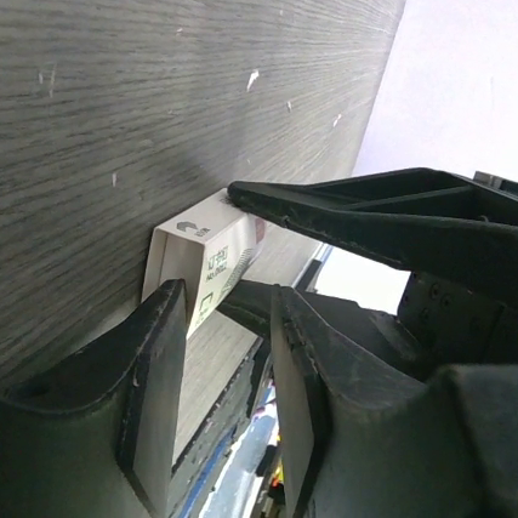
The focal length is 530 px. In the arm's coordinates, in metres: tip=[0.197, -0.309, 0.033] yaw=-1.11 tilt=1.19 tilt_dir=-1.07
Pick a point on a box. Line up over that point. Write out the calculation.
Box: pixel (204, 244)
Where the gripper would land: (207, 287)
Offset right in the picture ≈ 0.003 m
Offset up in the picture ≈ 0.017 m
Picture right, in the arm's axes = (cos(yaw), sin(yaw)) = (cos(-1.11), sin(-1.11)) = (0.445, -0.896)
Picture up, in the arm's axes = (-sin(yaw), cos(yaw)) = (0.896, 0.445)
Move = offset right · picture right + offset up · picture up = 0.003 · (0.445, -0.896) + 0.017 · (0.896, 0.445) = (0.017, 0.005) m
Target = tip + move = (0.197, -0.309) + (0.017, 0.005) = (0.214, -0.304) m
Length of the move = √(0.017² + 0.005²) = 0.018 m
Lined up before moving (within 0.02 m)? 0.018 < 0.02, so yes
